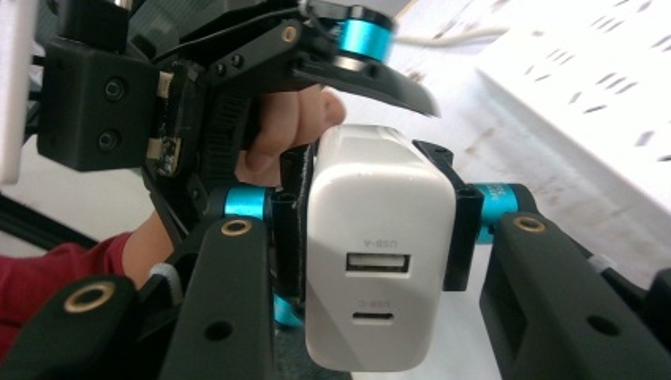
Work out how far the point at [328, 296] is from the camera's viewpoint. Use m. Approximately 0.08 metres
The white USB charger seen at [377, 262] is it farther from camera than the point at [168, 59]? Nope
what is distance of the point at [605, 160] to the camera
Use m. Approximately 0.14 metres
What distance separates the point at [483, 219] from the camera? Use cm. Approximately 9 centimetres
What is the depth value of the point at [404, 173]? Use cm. Approximately 8 centimetres
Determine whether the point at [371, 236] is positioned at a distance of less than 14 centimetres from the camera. Yep
